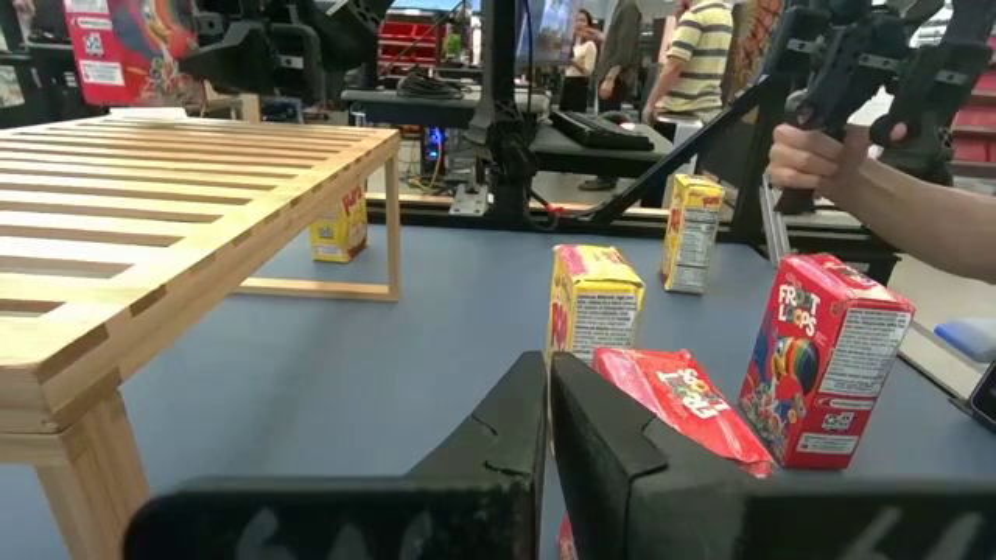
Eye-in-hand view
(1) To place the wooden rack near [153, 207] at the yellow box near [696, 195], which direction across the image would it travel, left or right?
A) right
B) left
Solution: A
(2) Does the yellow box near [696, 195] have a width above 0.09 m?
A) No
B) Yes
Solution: A
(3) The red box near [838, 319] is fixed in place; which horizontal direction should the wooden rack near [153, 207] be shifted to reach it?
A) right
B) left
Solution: A
